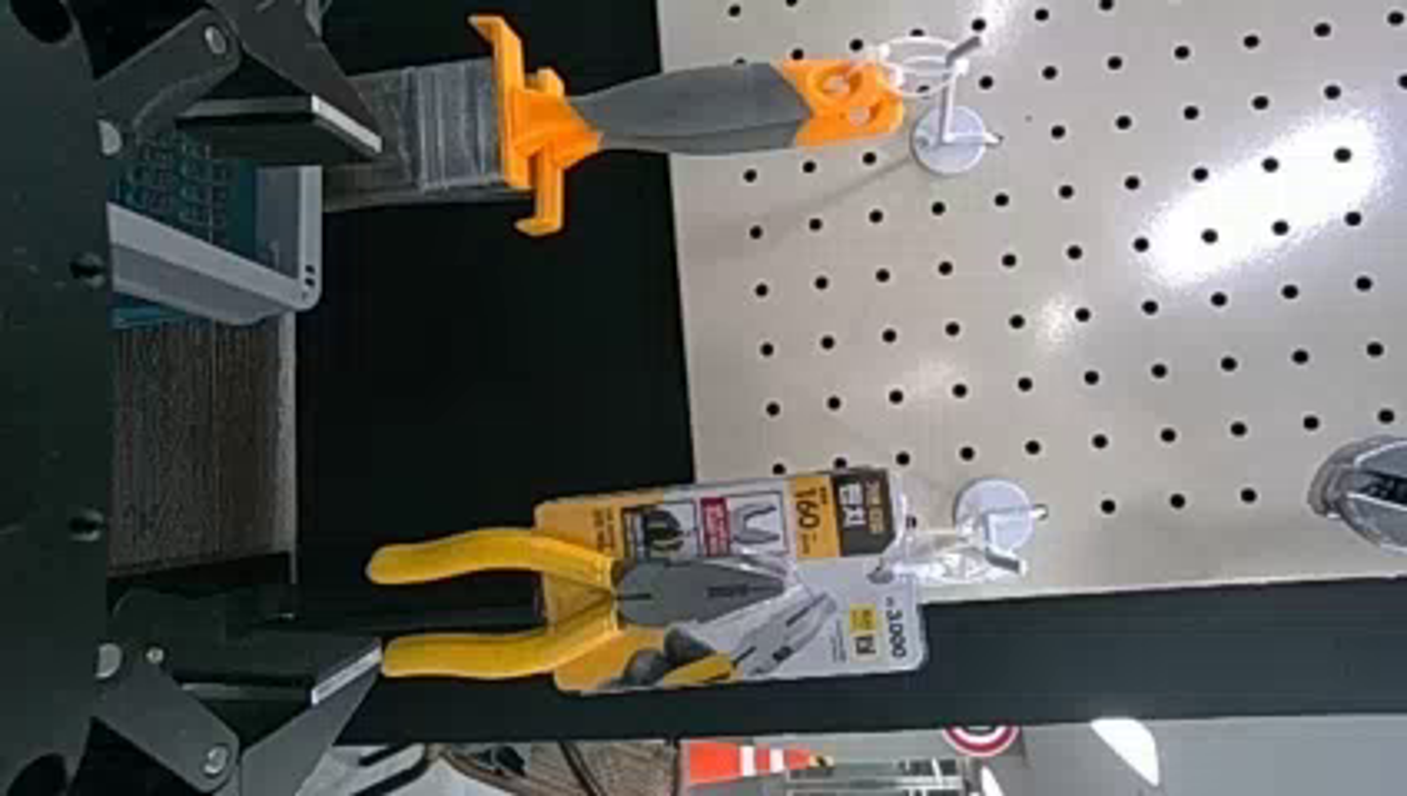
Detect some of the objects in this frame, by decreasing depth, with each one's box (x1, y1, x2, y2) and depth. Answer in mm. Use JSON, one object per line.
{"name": "white pegboard hook", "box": [913, 36, 1002, 176], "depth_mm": 336}
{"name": "white pegboard", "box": [660, 0, 1407, 597], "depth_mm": 321}

